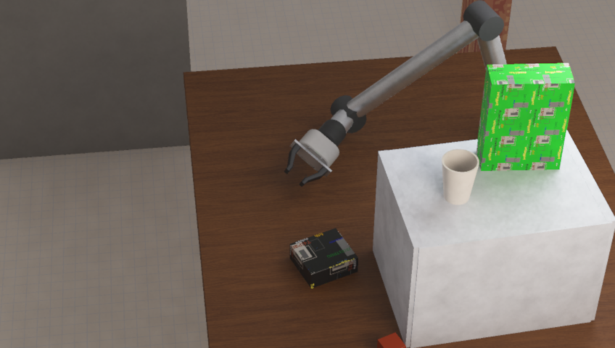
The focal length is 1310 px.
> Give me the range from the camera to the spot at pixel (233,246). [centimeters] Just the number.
269
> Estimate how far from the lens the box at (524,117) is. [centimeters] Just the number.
238
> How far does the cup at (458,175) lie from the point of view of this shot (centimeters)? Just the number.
234
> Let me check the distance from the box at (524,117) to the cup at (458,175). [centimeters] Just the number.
17
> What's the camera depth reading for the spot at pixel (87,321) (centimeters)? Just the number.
343
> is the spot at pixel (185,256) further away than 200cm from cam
Yes.
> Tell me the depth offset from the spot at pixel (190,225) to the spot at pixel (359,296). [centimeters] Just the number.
-113
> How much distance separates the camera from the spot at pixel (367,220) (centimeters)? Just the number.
275
